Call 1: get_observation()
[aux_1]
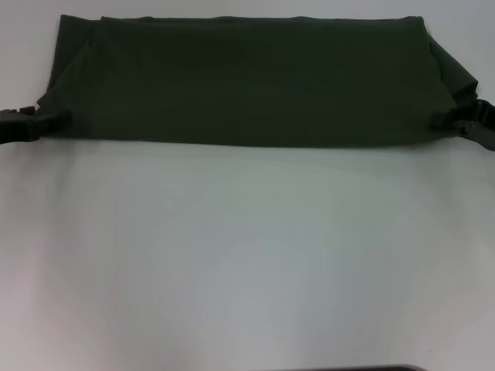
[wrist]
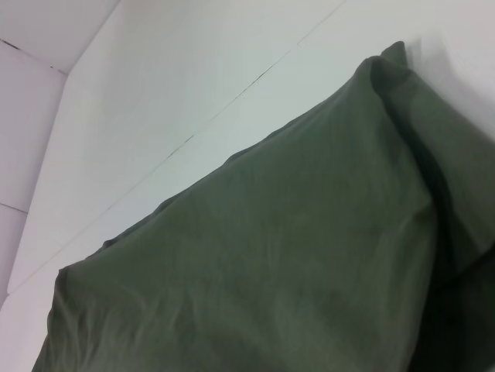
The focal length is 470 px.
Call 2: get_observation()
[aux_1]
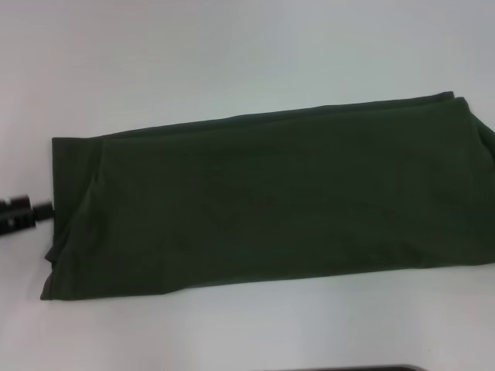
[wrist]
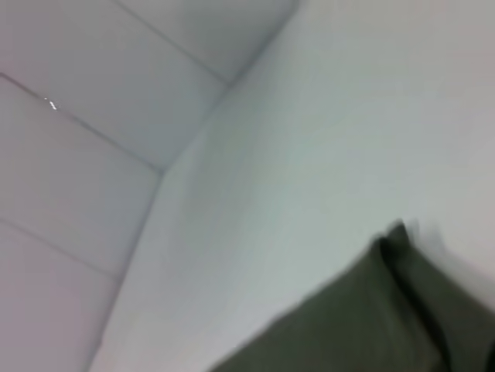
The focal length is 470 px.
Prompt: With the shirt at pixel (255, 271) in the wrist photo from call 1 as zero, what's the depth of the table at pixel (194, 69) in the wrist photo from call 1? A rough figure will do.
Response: 0.24 metres

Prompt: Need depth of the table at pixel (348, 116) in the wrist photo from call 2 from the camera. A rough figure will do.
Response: 0.55 metres

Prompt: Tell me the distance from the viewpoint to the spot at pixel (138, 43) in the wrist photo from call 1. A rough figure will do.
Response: 0.79 metres

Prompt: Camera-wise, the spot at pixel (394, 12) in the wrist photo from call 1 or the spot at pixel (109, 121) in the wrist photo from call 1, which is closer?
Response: the spot at pixel (394, 12) in the wrist photo from call 1

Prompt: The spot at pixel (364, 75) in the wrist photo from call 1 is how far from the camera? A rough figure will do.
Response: 0.29 metres

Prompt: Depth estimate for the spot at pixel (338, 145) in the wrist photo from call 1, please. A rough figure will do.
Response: 0.30 metres

